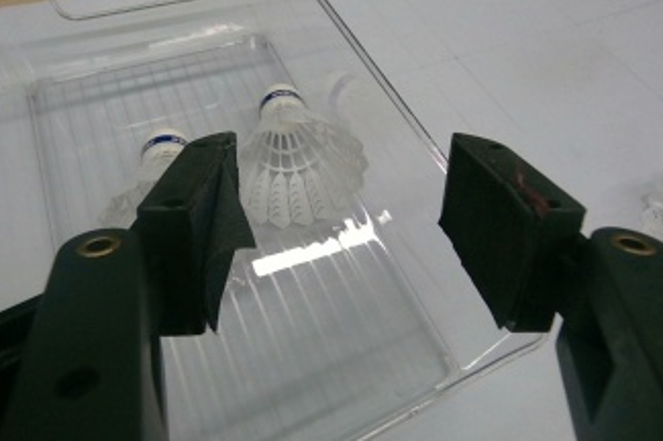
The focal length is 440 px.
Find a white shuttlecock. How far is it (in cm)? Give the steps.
Position in the image: (302, 164)
Edges: (252, 136), (341, 208)
Span in the image = √((341 − 252)² + (208 − 136)²) = 114 px
Real span ≈ 6.1 cm
Depth = focal length × real span / span in the image = 440 × 6.1 / 114 = 23.5 cm
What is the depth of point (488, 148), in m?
0.10
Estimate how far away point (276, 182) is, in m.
0.24
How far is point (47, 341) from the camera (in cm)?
5.6
